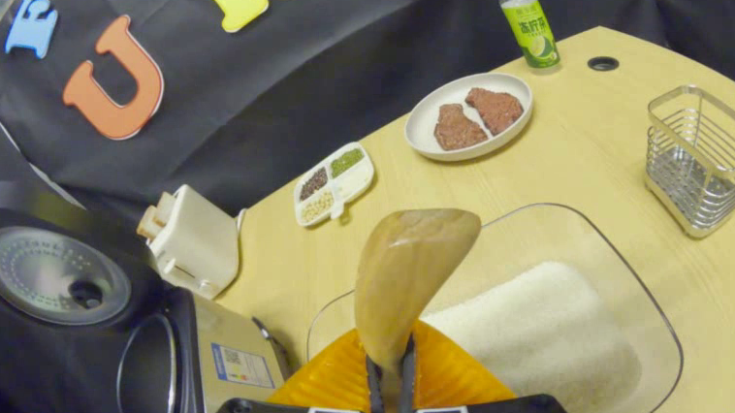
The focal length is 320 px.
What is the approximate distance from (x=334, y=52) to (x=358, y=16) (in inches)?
4.00

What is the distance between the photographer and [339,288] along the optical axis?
0.38 m

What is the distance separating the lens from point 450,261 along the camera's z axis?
0.09 metres

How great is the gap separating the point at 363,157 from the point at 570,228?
1.174 feet

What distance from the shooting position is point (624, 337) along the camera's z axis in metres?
0.15

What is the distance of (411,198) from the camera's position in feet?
1.35

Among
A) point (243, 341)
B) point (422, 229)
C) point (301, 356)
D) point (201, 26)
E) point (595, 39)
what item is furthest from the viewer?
point (201, 26)

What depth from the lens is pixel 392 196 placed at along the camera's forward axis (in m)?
0.44

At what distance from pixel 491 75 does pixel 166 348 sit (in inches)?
22.69

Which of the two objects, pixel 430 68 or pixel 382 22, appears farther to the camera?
pixel 430 68

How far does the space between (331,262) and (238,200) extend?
465 millimetres

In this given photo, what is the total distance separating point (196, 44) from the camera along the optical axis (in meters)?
0.51

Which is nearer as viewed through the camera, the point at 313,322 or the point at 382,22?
the point at 313,322

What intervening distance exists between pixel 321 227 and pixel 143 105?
1.839ft

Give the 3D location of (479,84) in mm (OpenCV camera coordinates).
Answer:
(184, -230, 457)

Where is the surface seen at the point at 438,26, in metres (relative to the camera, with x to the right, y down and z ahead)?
(0.145, -0.430, 0.541)

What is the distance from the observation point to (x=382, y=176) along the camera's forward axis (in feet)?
1.57

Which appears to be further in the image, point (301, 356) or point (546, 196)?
point (301, 356)

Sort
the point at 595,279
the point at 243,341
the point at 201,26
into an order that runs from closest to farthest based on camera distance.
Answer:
the point at 595,279 < the point at 243,341 < the point at 201,26

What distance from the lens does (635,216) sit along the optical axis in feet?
0.69

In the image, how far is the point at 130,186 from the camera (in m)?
0.65

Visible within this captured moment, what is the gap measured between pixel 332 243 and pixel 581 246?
32.4 cm

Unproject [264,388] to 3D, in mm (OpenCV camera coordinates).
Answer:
(-97, 189, 228)
